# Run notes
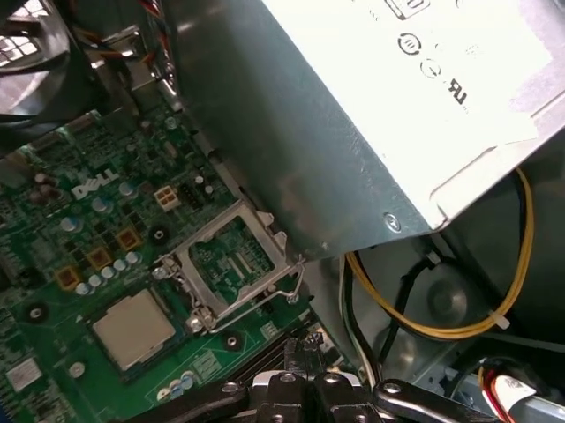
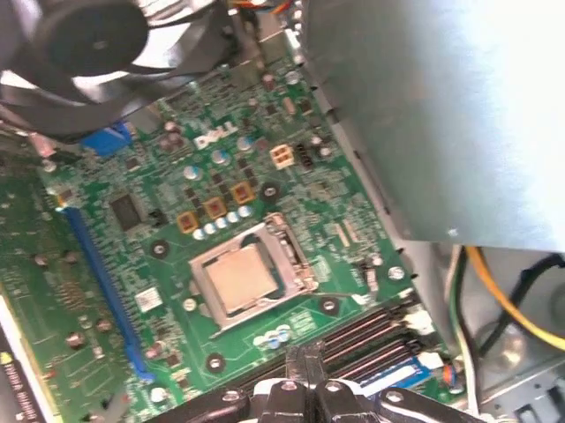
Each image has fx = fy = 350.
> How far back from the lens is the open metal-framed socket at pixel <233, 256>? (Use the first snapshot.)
Estimated at 211 mm.
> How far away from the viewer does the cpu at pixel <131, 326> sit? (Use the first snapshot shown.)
Approximately 188 mm.
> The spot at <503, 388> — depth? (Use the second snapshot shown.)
Approximately 206 mm.
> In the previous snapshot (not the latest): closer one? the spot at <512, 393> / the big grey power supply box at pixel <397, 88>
That's the big grey power supply box at pixel <397, 88>.
